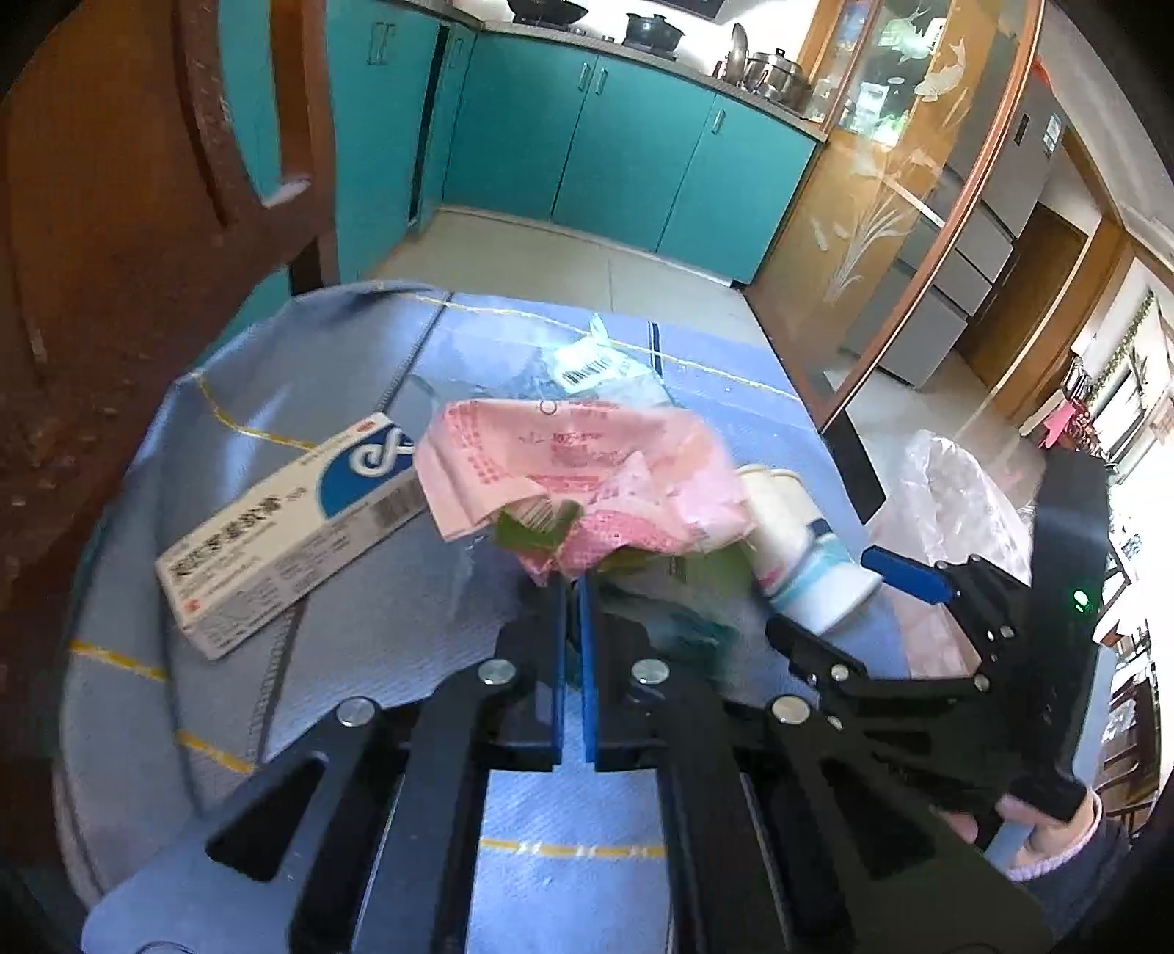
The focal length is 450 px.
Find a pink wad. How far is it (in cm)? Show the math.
Position in the image: (572, 485)
Endpoints: (423, 488), (742, 488)
Size in the image = 742 - 423 = 319 px
Real size: about 11.1 cm
Depth = focal length * real size / size in the image = 450 * 11.1 / 319 = 15.7 cm
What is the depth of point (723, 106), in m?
1.11
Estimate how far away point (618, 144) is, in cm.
127.0
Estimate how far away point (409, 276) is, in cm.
113.5
